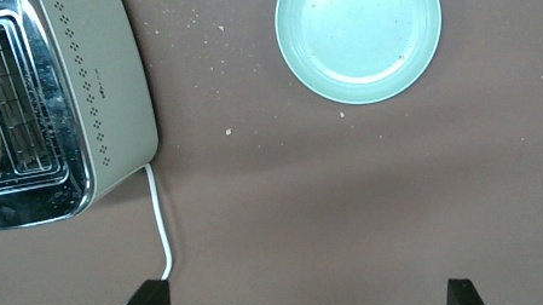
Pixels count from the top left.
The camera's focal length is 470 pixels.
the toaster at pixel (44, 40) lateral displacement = 10.1 in left
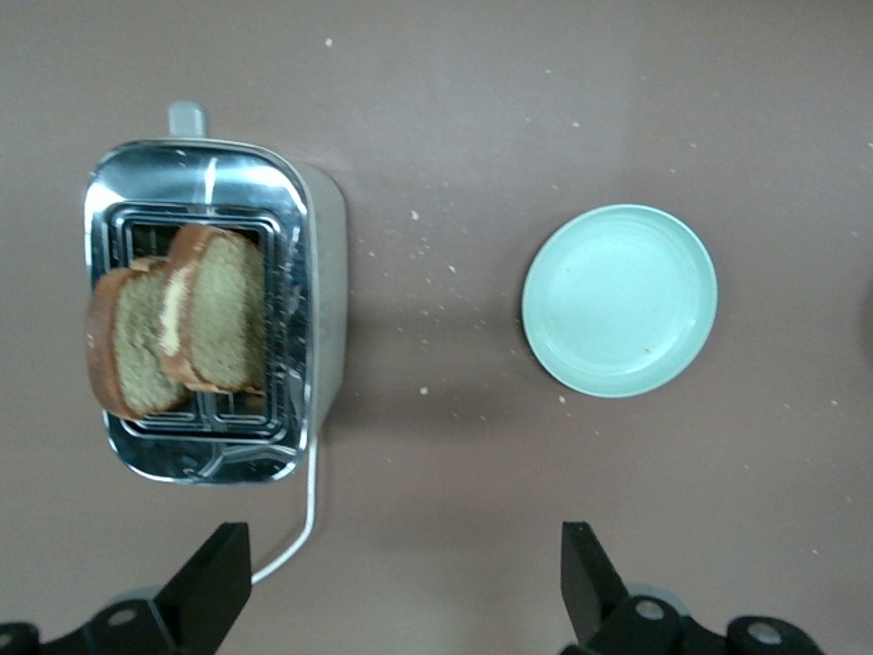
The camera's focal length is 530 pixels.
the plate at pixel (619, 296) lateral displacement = 7.7 in right
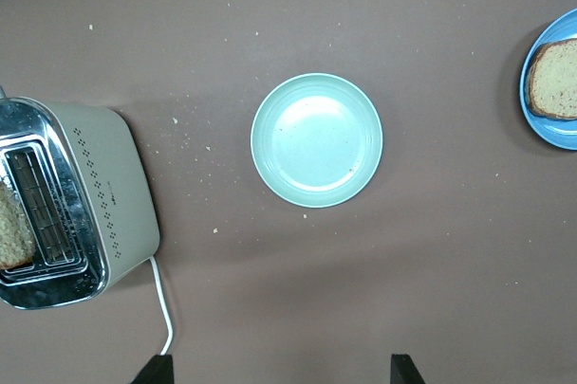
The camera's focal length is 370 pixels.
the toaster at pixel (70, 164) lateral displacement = 10.2 in left
